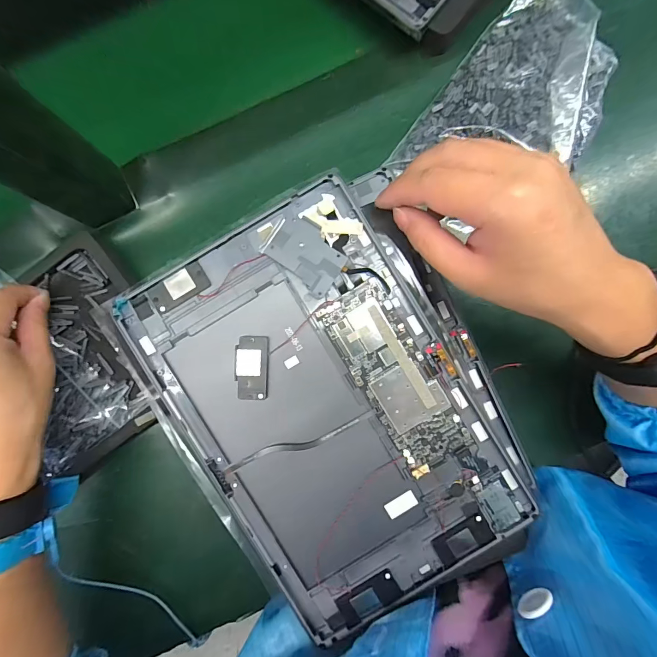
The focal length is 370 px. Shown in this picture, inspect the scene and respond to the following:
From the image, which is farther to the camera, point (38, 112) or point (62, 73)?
point (62, 73)

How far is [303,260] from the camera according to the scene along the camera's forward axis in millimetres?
232

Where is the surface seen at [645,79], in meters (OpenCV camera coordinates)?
(0.282, -0.222, 0.329)

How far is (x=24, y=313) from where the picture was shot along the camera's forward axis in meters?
0.262

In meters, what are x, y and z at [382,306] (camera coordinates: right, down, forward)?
(0.034, -0.014, 0.235)

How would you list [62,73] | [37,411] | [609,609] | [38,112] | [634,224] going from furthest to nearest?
[634,224] > [62,73] > [37,411] > [38,112] > [609,609]

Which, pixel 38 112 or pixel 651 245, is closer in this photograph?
pixel 38 112

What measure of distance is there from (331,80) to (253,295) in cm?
21.2

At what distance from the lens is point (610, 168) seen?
12.56 inches

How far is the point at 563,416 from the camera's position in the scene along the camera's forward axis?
32.2 cm

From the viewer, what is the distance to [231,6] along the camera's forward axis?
1.082ft

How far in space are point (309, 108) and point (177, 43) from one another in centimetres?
13.1

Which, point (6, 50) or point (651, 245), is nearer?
point (6, 50)

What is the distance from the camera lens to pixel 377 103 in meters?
0.320

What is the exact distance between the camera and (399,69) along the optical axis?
1.067 ft

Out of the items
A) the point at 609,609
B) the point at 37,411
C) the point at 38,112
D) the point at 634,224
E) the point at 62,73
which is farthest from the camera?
the point at 634,224

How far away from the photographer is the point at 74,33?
27.4 cm

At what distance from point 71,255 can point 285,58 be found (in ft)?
0.889

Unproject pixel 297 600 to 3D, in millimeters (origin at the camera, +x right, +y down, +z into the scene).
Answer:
(-20, 173, 235)

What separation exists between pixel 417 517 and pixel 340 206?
0.675 ft

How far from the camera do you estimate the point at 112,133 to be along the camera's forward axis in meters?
0.305

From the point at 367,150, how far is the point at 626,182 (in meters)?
0.225

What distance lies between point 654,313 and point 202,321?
25.5 centimetres
